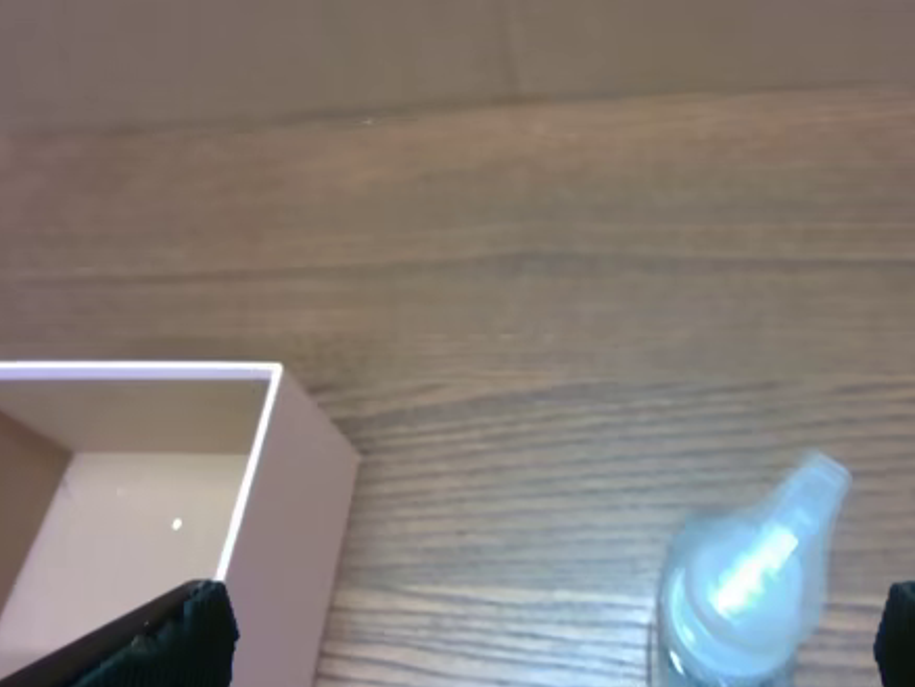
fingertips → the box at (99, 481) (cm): 40.2
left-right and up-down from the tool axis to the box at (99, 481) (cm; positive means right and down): -26.5, 15.2
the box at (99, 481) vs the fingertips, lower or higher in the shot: higher
